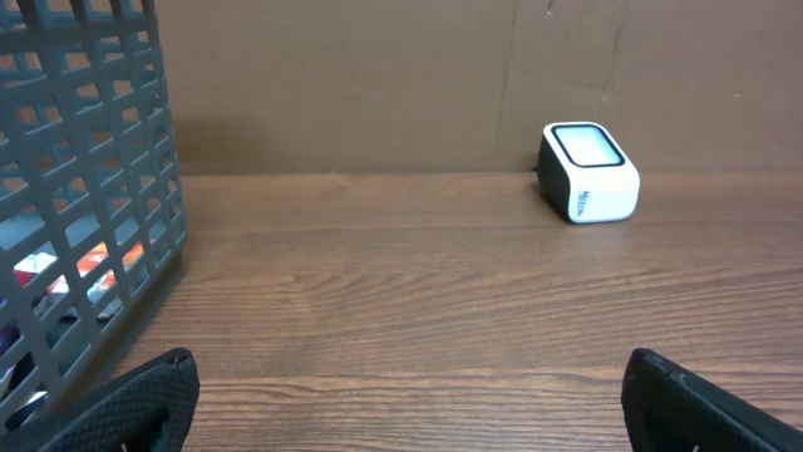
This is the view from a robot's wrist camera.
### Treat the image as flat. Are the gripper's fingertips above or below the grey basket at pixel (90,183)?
below

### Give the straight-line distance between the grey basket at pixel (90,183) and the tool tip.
0.238 m

